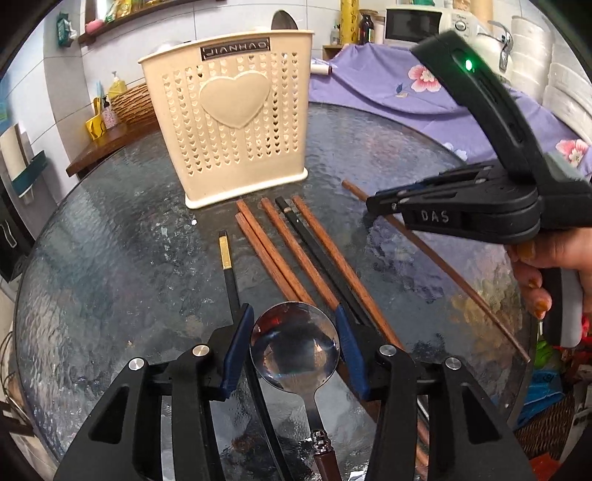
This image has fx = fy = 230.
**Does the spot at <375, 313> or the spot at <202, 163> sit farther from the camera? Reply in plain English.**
In this photo, of the spot at <375, 313> and the spot at <202, 163>, the more distant one is the spot at <202, 163>.

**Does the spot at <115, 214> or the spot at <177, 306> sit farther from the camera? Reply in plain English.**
In this photo, of the spot at <115, 214> and the spot at <177, 306>, the more distant one is the spot at <115, 214>.

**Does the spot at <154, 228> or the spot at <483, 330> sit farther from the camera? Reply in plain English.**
In this photo, of the spot at <154, 228> and the spot at <483, 330>, the more distant one is the spot at <154, 228>.

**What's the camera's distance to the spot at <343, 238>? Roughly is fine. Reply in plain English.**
In camera coordinates, the spot at <343, 238> has a depth of 0.18m.

